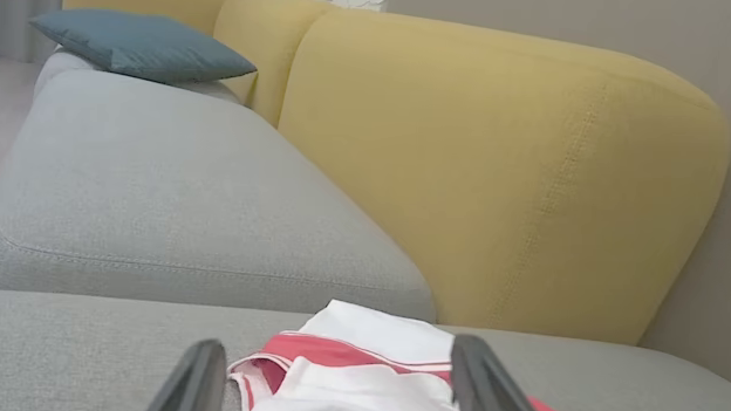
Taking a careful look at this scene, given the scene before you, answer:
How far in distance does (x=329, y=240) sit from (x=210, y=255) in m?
0.175

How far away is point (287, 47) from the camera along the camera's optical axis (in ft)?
5.716

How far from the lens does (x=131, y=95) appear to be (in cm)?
125.9

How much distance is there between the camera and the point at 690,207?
786 mm

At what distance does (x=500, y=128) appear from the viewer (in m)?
0.802

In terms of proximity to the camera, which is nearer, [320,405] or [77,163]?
[320,405]

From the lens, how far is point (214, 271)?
62.1 cm

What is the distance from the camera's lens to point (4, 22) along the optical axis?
323.1cm

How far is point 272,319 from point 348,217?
0.425 metres

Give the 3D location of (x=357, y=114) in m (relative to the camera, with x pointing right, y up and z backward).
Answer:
(-0.017, 0.182, -1.218)

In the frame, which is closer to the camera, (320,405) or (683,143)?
(320,405)

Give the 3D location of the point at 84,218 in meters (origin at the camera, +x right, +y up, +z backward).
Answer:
(-0.302, -0.013, -0.607)

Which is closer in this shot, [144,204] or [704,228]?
[144,204]

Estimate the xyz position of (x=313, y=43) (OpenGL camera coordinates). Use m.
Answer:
(-0.136, 0.409, -1.555)

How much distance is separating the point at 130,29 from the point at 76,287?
1.324 meters

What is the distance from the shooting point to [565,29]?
1209 mm

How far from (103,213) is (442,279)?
18.25 inches

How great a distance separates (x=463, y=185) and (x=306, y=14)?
1.081 metres

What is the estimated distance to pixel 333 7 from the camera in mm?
1721

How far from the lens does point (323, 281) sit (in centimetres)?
68.3

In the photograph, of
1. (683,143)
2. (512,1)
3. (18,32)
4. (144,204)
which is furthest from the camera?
(18,32)

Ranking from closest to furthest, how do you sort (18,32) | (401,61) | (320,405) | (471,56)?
(320,405) → (471,56) → (401,61) → (18,32)

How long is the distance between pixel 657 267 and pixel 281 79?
48.03 inches
